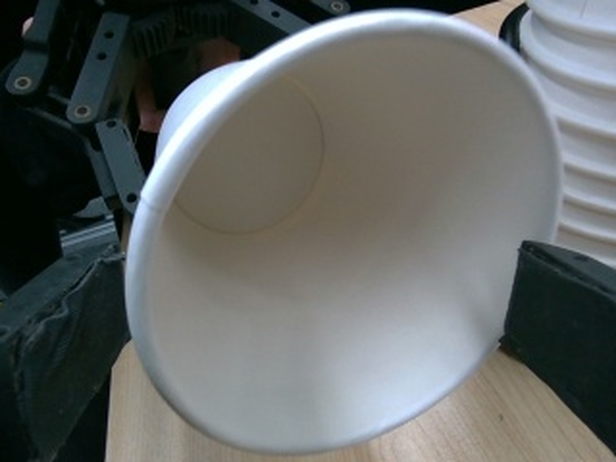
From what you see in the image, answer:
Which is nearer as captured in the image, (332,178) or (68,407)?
(68,407)

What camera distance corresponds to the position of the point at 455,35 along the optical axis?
2.72 inches

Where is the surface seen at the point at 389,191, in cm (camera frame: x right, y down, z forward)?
(2.2, -1.1, 11.6)

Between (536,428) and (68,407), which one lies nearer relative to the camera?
(68,407)

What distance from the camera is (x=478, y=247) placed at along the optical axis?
0.103 metres

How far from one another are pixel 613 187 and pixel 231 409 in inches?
4.90

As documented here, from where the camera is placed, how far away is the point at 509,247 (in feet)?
0.322

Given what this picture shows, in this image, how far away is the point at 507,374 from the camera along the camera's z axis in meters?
0.187

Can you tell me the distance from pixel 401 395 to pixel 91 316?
0.072 m

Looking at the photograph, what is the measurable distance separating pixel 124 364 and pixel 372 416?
0.545 feet

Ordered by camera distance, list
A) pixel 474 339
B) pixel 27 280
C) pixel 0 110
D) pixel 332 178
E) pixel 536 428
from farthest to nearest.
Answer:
pixel 27 280 > pixel 0 110 > pixel 536 428 > pixel 332 178 > pixel 474 339

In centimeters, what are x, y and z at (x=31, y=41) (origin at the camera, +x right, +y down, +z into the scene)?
(-9.1, -6.3, 13.1)

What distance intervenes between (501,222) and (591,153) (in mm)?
52

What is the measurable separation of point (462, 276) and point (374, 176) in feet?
0.114

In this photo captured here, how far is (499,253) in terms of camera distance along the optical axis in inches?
3.95

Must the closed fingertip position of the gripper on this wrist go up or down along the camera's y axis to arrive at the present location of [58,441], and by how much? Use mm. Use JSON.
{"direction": "down", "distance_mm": 22}

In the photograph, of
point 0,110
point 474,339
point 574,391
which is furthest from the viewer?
point 0,110

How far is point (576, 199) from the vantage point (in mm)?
137

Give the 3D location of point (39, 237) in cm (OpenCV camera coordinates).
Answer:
(-28.5, 0.7, 42.2)

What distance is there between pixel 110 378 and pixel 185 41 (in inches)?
6.64

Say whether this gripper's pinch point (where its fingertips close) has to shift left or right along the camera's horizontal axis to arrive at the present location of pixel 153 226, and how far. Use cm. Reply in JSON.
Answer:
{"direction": "left", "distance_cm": 2.3}

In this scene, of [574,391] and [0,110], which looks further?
[0,110]

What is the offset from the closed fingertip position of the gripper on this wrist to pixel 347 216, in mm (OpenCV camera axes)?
(11, -13, 13)

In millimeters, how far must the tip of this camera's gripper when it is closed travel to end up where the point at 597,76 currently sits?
89

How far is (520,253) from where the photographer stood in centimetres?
8.6

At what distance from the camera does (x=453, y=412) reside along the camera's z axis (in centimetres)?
17.8

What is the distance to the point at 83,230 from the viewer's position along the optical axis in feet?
4.218
